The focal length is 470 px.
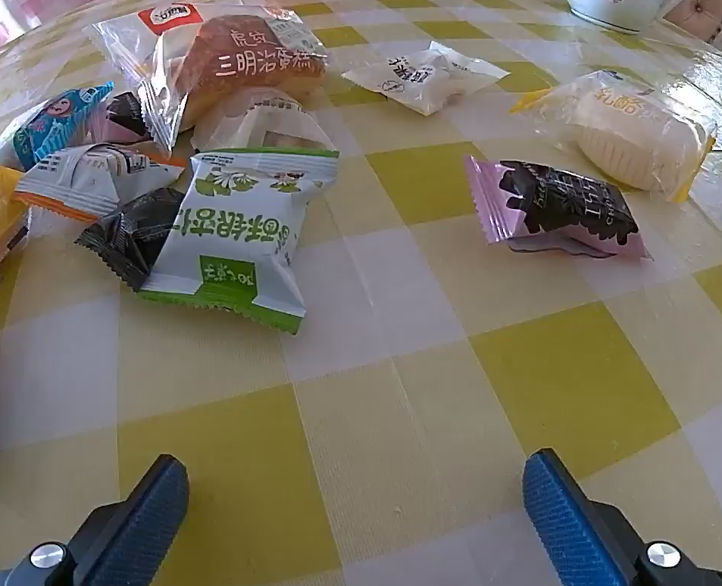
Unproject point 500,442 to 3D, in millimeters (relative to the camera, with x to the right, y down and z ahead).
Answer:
(39, 41, 121)

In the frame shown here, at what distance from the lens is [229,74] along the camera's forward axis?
188mm

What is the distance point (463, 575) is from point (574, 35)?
48.6 cm

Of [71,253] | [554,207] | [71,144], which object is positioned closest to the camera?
[554,207]

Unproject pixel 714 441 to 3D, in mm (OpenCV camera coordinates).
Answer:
(118, 46, 116)

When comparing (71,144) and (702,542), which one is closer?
(702,542)

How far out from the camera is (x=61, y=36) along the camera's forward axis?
1.605 ft

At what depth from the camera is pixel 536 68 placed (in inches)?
12.12

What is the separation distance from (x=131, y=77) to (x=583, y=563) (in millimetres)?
246

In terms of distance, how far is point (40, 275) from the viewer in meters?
0.168

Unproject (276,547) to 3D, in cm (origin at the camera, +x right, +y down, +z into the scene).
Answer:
(-2.1, 6.3, 10.3)

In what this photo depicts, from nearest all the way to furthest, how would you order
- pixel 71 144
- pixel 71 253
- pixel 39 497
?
pixel 39 497
pixel 71 253
pixel 71 144

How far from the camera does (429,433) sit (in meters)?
0.124

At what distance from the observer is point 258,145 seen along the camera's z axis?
0.599 feet

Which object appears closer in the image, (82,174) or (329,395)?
(329,395)

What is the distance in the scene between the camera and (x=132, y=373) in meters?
0.136

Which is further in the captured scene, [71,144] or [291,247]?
[71,144]

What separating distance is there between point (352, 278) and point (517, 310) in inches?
2.29

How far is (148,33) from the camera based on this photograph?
17.1 centimetres

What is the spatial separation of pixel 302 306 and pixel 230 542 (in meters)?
0.074

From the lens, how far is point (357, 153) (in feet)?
0.710

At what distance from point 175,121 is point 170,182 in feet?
0.104

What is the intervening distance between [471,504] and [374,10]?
449mm
